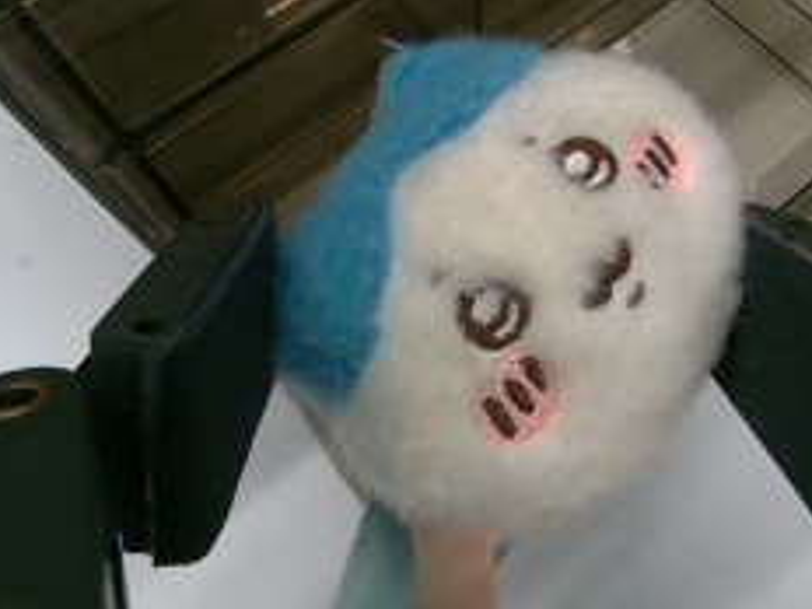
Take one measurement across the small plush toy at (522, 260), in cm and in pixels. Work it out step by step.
Physical size ≈ 5.6 cm
Endpoints: (383, 502), (636, 63)
Apparent size = √((636 − 383)² + (502 − 63)²) = 507 px
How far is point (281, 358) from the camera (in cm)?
8.7
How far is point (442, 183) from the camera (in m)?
0.075
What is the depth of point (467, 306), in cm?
7.4
